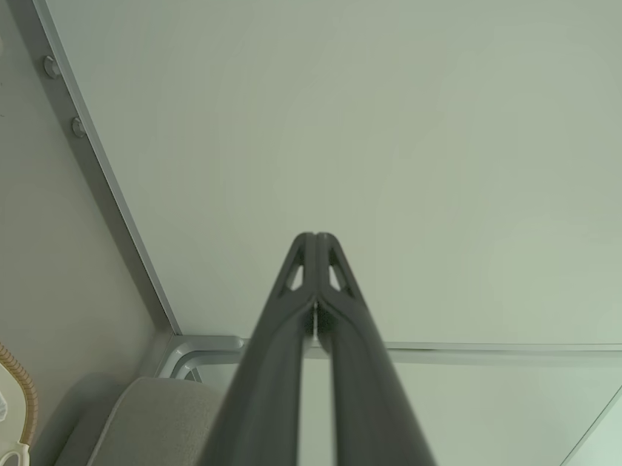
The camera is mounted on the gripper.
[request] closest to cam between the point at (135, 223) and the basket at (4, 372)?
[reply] The basket at (4, 372) is closest.
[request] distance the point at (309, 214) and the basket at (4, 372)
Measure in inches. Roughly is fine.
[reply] That's roughly 19 in.
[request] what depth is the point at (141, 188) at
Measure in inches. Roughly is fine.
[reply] I'd estimate 26 in.
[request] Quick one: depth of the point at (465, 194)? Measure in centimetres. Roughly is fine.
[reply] About 60 cm.
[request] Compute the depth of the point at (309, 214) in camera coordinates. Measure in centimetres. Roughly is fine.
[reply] I'd estimate 67 cm.
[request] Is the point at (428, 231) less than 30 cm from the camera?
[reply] Nope
